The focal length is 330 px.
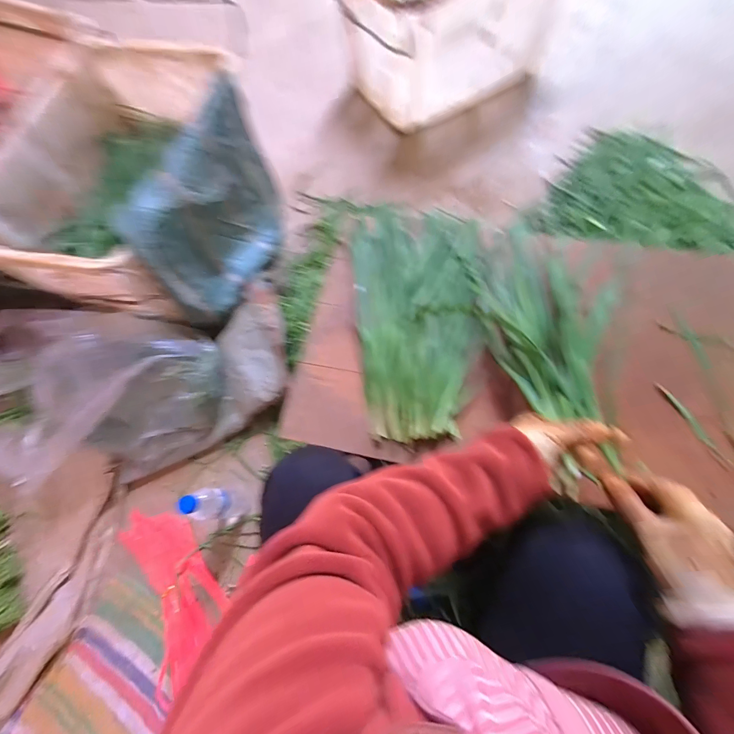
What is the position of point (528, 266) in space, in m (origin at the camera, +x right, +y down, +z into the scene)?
(0.268, -0.167, 0.548)

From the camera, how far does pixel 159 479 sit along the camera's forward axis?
2.756 feet

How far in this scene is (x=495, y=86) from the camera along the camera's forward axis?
3.760 feet

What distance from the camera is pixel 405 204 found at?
1.020 metres

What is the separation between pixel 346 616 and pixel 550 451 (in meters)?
0.253

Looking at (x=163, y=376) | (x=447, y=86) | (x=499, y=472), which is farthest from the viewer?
(x=447, y=86)

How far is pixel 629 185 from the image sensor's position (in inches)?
35.15

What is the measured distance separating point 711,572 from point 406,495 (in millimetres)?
251

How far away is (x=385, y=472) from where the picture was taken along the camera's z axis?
0.322 m

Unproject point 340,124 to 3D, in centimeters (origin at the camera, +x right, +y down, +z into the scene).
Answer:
(-10.2, -94.2, 128.4)

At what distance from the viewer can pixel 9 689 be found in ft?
2.245

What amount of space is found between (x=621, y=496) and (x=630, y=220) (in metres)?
0.812

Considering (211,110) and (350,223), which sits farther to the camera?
(211,110)

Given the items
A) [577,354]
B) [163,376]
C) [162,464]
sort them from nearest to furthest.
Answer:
[577,354] → [163,376] → [162,464]

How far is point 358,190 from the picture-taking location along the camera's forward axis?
1.176 m

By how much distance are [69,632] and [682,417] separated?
123.6 cm

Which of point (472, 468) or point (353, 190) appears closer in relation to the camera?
point (472, 468)

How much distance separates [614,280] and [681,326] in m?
0.115

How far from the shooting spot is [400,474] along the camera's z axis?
319 millimetres

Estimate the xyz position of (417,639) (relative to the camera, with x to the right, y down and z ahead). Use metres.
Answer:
(0.035, 0.189, 0.229)

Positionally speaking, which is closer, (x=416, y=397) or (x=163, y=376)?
(x=416, y=397)

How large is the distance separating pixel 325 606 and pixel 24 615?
0.980 m

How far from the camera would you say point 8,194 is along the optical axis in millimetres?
819
